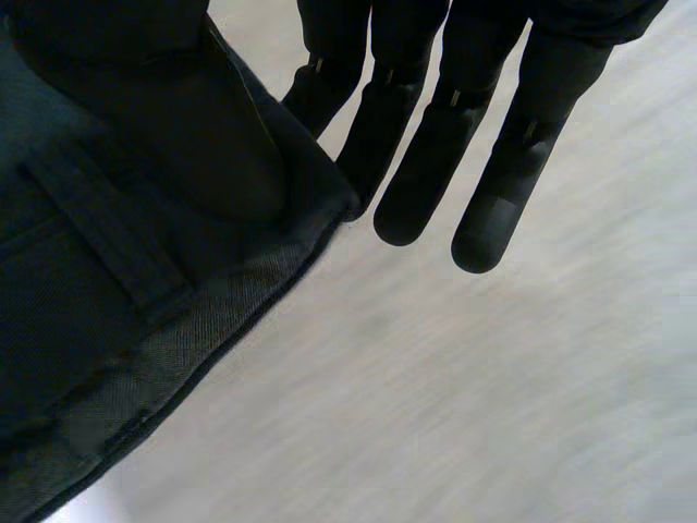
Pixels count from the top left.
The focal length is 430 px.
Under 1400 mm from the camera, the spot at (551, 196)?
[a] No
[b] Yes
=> b
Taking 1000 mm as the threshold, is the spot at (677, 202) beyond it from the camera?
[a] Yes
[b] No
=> b
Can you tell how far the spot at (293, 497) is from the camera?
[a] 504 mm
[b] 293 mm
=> a
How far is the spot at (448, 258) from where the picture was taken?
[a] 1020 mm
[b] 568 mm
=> b
